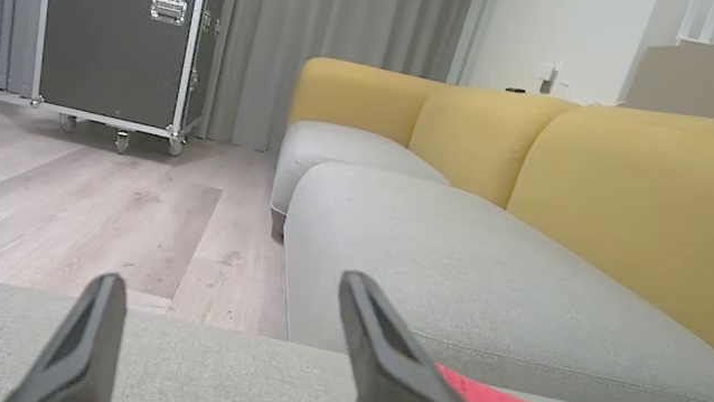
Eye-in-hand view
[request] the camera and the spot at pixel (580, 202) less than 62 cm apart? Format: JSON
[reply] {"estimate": false}
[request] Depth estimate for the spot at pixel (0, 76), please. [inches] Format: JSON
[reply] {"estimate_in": 123.9}
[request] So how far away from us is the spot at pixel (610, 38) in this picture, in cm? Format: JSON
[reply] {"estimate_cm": 207.7}
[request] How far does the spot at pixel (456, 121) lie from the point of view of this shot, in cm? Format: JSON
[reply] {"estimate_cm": 233.0}
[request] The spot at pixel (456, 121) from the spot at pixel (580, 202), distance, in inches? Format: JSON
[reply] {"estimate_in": 38.7}
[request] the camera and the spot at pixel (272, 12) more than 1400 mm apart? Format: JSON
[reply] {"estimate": true}
